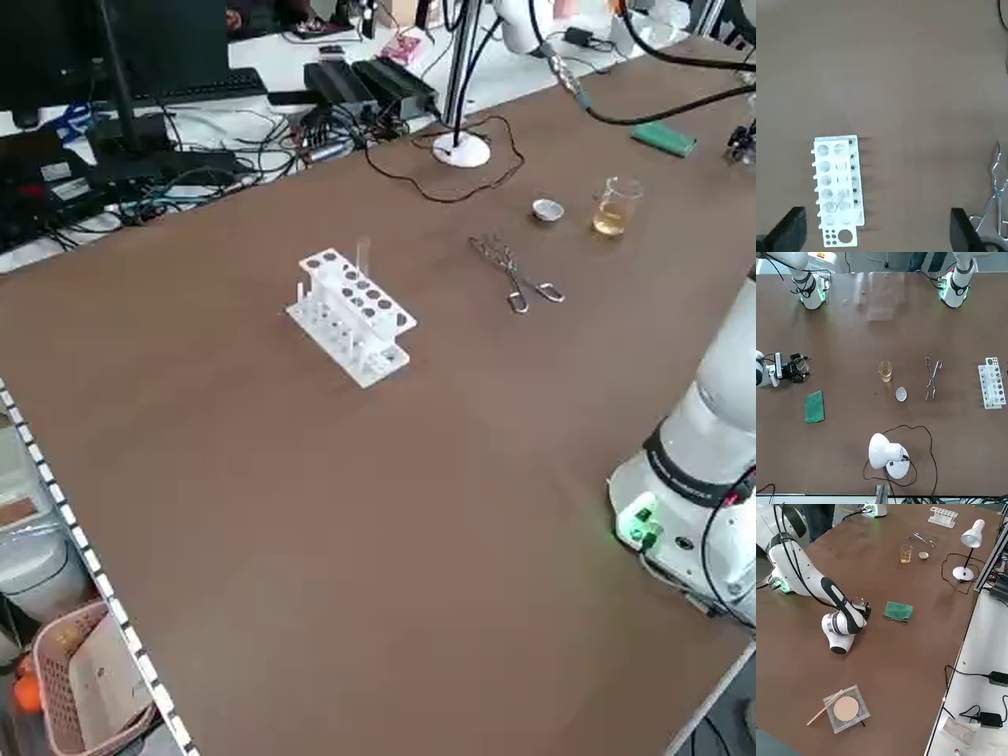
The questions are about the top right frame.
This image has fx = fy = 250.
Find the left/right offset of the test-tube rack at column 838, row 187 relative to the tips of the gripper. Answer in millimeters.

left: 107 millimeters

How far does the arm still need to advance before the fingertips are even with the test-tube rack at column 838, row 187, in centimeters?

32.5 centimeters

